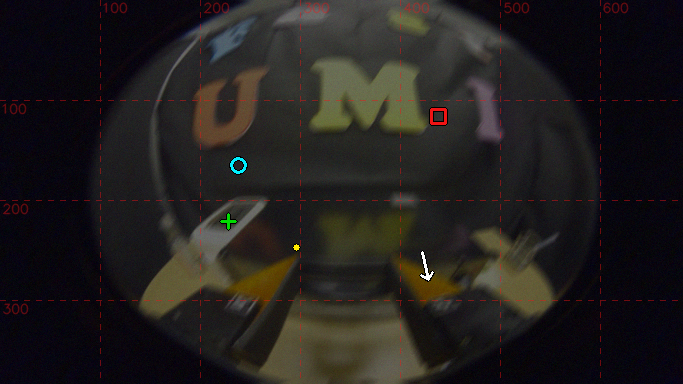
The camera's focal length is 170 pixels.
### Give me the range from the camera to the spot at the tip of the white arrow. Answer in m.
0.097m

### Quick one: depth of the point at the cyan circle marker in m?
0.449m

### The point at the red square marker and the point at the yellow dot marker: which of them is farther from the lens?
The point at the red square marker

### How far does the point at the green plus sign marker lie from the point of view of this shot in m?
0.275m

